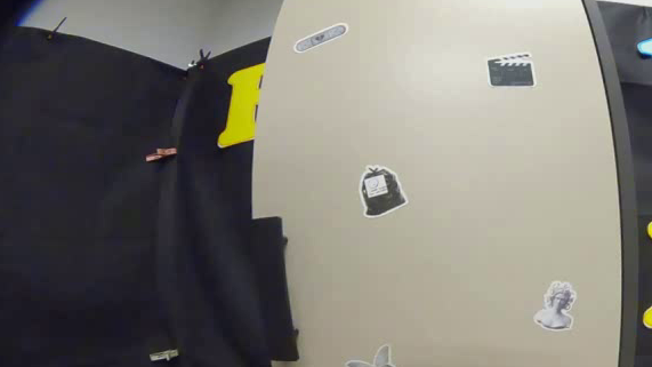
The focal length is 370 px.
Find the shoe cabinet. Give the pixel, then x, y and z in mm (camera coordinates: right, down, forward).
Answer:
[441, 244], at (101, 61, 314)

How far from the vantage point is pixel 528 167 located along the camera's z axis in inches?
11.58

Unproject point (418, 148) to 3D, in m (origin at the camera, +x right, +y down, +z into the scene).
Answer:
(0.084, -0.039, 0.344)

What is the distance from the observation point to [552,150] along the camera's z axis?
287mm

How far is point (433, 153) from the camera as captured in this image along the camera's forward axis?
13.22 inches

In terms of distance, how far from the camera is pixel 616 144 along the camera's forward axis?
10.43 inches

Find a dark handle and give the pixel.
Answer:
[275,289]

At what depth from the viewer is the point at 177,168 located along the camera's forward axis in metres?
1.21

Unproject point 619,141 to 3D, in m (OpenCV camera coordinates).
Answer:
(0.254, -0.061, 0.264)

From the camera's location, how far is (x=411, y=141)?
0.35 metres

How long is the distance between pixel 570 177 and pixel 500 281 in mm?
124

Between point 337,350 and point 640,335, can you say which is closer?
point 337,350

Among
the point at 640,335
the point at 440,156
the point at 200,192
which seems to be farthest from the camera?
the point at 200,192

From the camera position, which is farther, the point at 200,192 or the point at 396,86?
the point at 200,192

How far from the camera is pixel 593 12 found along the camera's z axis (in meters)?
0.30

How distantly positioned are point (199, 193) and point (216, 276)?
28.4 cm

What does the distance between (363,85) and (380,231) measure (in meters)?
0.18

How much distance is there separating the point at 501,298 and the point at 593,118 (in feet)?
0.69

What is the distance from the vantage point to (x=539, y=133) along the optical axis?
295 millimetres
